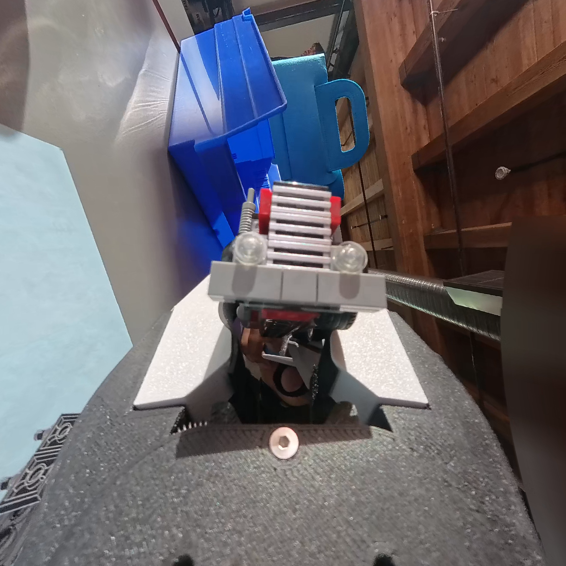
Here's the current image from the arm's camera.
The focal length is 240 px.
Tell me how far into the scene the spot at 453,188 sits, measured from the camera. Report lengths in metres.
Answer:
2.56m.
Please verify whether the lens is less than 6.9m from the spot at 485,396.
Answer:
Yes.
closer to camera: the spot at 239,377 or the spot at 481,337?
Answer:
The spot at 239,377.
The spot at 117,223 further away than the spot at 429,105?
Answer:
No.
How far into the scene is the spot at 500,170, counting from the camera (metres)?
Answer:
2.40m.
The spot at 429,105 and the spot at 500,170: distance (metres)?
Answer:
1.83m.
In three-dimensional space, how far apart are the spot at 453,188 and the spot at 481,337 (metres)?
Answer:
1.88m.
